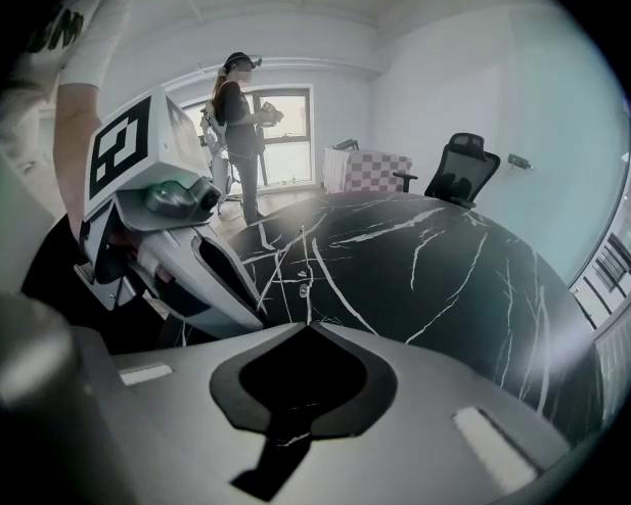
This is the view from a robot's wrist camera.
Less than 60 cm between the lens and the checked seat at (369, 171)? Answer: No.
Give the depth of the surface at (384, 274) relative to the camera. Answer: 19.3 cm.
Please report the distance between the lens and the surface at (326, 296). Answer: 17.1 cm.
Report the depth value at the surface at (329, 141). Answer: 239.8 cm.
How far apart are the surface at (340, 183) and the checked seat at (369, 171) in real space, point to point? Answer: 29.0 cm.
Is the surface at (293, 145) further back in the scene than the surface at (437, 258)? Answer: Yes.
I need to know: is the surface at (451, 269) over 8.5 cm from the camera? Answer: Yes.
Could you estimate how far the surface at (340, 183) is from the camera? Answer: 134.3 cm.
